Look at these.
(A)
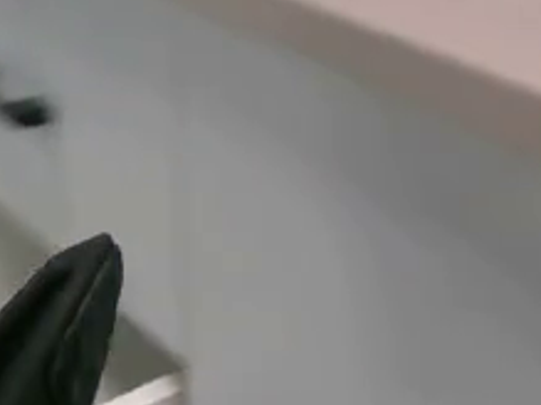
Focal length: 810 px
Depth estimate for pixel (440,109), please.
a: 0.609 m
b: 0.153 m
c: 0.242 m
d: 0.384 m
c

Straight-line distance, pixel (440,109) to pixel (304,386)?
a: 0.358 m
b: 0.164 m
b

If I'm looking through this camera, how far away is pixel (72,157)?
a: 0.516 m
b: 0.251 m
a

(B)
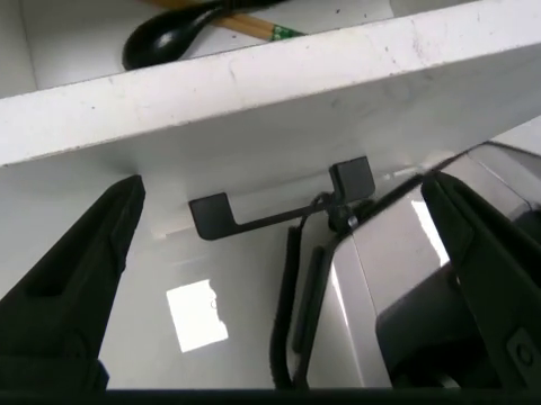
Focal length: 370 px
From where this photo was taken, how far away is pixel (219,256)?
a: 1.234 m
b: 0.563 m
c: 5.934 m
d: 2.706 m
b

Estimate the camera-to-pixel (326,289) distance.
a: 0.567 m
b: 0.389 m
b

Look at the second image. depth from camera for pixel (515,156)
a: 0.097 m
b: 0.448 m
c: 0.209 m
b

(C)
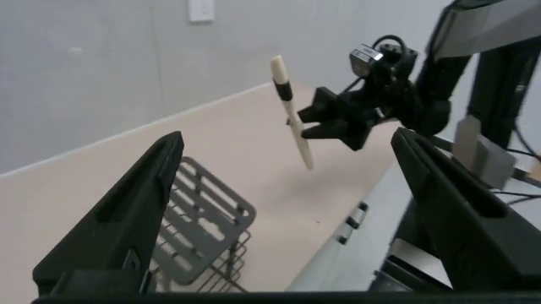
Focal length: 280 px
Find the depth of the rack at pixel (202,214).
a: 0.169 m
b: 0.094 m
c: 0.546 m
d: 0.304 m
d

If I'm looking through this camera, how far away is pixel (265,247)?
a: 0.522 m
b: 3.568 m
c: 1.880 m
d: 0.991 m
a

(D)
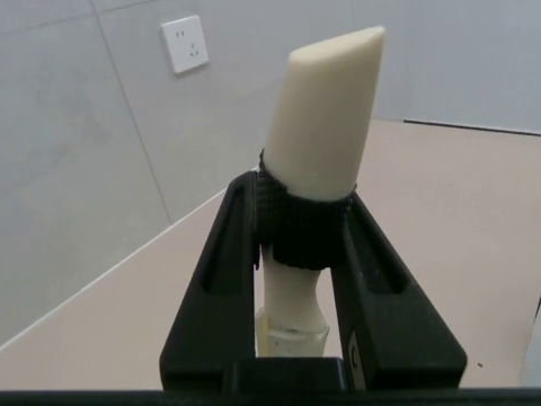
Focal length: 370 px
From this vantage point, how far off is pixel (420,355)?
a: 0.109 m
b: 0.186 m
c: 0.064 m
c

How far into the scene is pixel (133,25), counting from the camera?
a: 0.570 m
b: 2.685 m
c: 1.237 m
a

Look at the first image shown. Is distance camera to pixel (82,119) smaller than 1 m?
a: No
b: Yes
b

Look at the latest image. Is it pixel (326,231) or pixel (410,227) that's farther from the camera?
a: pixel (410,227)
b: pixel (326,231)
a

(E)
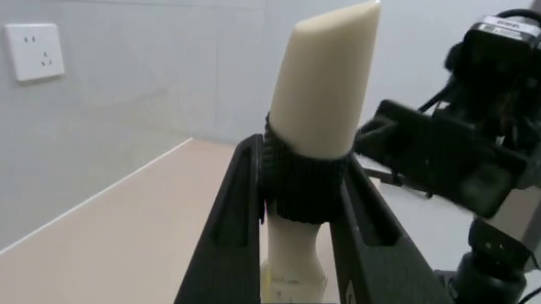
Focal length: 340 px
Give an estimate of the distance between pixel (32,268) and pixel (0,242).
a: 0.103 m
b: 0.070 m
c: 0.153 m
b

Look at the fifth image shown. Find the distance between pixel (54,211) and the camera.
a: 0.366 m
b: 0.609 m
b

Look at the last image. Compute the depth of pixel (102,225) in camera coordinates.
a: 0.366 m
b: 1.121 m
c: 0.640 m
c

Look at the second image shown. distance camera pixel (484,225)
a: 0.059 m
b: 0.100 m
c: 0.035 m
b

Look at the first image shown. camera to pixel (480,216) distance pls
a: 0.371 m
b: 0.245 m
b

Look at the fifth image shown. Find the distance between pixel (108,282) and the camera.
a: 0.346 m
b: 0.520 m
b

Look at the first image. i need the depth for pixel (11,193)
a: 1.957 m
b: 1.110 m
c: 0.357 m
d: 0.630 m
d

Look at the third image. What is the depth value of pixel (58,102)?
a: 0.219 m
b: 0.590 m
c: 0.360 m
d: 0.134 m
b

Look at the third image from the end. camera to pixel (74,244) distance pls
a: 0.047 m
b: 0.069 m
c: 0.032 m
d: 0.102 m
b

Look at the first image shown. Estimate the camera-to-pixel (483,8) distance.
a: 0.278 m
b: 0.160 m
a

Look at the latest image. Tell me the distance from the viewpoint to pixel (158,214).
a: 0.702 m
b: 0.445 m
a

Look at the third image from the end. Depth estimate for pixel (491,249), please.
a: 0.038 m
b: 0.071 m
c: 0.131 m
b

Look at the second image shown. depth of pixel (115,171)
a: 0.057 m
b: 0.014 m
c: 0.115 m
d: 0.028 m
c

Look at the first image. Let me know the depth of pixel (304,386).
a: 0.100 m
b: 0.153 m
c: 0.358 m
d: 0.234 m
c

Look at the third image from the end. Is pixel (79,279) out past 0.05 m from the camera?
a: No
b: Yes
b

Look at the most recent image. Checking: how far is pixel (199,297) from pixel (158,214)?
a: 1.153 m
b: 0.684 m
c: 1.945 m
b

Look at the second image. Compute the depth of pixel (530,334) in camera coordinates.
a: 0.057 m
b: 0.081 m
b

